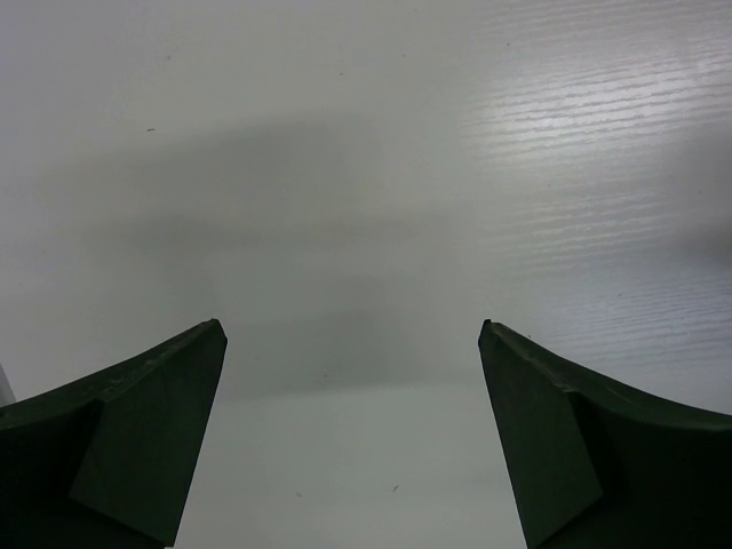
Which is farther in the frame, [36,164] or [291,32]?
[36,164]

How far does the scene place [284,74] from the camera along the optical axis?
0.211 m

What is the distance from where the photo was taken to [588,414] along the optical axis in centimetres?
7.8

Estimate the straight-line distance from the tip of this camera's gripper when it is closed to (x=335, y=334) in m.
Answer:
0.098

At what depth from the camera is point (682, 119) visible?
198 millimetres

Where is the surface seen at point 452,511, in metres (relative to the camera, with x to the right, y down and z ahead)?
(0.050, 0.143, 0.269)

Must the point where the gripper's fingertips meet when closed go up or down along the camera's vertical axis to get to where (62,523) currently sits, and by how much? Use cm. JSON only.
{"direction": "down", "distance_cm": 2.2}

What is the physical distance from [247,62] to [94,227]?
12.4 centimetres

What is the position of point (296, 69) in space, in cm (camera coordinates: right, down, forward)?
(-3.5, -9.7, 21.0)

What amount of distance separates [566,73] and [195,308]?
221mm

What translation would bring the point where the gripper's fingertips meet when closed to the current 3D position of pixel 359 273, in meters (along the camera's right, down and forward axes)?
(0.001, -0.019, 0.085)

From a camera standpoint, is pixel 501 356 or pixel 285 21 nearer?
pixel 501 356

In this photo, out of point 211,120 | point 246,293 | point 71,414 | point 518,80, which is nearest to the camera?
point 71,414

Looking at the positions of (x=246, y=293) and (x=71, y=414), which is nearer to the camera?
(x=71, y=414)

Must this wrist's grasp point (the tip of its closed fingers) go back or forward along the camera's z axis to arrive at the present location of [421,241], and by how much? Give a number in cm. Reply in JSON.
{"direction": "forward", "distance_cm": 7.7}

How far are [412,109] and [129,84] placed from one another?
0.141 meters

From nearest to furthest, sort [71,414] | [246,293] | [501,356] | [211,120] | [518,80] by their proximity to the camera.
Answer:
[71,414]
[501,356]
[518,80]
[211,120]
[246,293]

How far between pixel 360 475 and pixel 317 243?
143 mm

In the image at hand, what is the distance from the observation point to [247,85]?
21.4 centimetres

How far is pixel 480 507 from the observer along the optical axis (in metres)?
0.266

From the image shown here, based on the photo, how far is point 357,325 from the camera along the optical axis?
242 millimetres

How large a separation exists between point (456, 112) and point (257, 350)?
0.537 ft

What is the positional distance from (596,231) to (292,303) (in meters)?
0.158

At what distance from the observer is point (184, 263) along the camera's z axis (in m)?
0.244

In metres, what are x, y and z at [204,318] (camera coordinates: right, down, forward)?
(-0.094, 0.024, 0.252)

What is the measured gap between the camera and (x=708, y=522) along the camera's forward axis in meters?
0.055

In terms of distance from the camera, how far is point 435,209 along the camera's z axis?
0.221m
